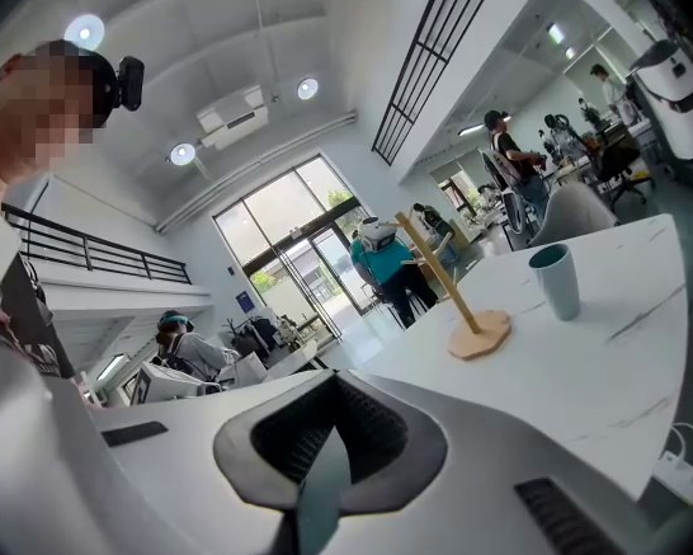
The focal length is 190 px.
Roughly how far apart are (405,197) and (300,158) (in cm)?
289.9

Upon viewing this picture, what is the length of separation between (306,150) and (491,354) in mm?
5569

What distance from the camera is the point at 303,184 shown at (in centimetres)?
461.9

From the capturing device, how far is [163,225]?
3357 millimetres

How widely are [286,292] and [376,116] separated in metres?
4.807

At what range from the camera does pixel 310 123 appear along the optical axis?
4.172 meters

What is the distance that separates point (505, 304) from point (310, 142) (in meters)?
5.636

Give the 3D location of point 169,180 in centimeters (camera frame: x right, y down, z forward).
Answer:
(-406.0, -225.9, 317.5)

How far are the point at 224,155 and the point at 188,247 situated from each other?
2398 mm

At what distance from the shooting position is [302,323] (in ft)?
14.040

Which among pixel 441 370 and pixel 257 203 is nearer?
pixel 441 370

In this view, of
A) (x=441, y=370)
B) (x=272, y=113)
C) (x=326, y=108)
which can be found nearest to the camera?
(x=441, y=370)

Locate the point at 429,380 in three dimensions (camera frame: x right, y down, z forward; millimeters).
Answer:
(187, 229, 382)

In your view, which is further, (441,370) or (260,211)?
(260,211)

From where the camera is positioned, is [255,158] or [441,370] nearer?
[441,370]

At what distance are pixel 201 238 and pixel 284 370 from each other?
4326 mm

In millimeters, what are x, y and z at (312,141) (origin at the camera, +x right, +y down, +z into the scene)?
(-872, -3643, 4494)

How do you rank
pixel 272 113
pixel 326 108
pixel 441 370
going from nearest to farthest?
pixel 441 370, pixel 272 113, pixel 326 108

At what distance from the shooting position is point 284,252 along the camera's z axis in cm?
440.0

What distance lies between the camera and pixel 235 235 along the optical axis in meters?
4.205

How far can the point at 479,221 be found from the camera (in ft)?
15.135

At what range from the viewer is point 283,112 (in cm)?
369.5

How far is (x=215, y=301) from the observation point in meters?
3.861
